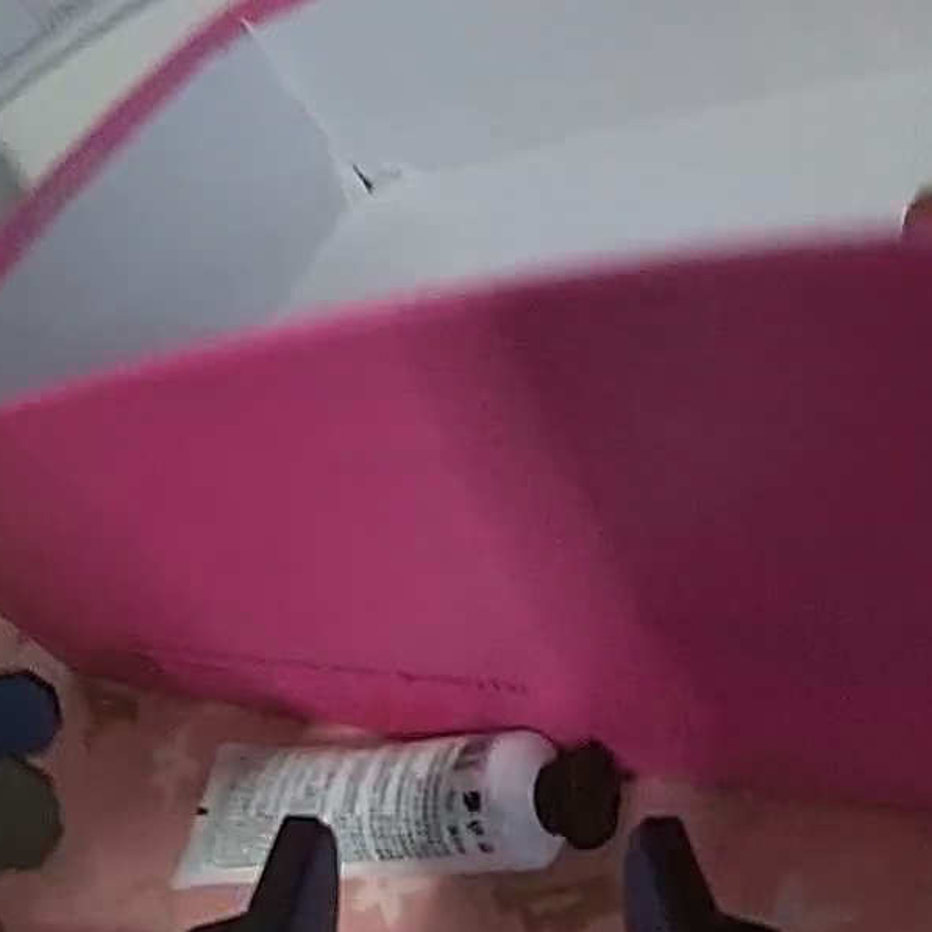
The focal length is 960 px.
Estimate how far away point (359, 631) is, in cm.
15.3
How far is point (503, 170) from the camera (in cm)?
32.6
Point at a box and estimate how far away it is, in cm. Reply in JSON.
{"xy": [484, 341], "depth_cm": 8.3}
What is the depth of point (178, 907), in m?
0.196
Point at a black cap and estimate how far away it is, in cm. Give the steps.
Position in the image: (579, 784)
Endpoints: (572, 845), (583, 743)
Size in the image = sqrt((583 - 572)^2 + (845 - 743)^2) = 103 px
Real size ≈ 1.7 cm
Distance = focal length * real size / size in the image = 960 * 1.7 / 103 = 15.8 cm
